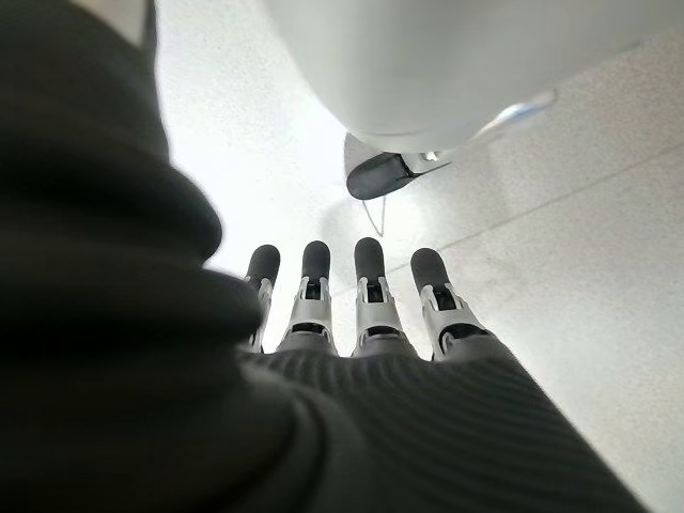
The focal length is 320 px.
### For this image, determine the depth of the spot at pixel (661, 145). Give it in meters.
0.51 m or so.

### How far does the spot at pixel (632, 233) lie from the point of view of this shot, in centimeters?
53 cm or so.

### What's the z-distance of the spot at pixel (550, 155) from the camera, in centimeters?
I'd estimate 53 cm.

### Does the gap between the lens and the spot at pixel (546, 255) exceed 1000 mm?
no

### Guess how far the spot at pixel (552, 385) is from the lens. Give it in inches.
Around 22 in.

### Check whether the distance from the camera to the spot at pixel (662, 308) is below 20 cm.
no

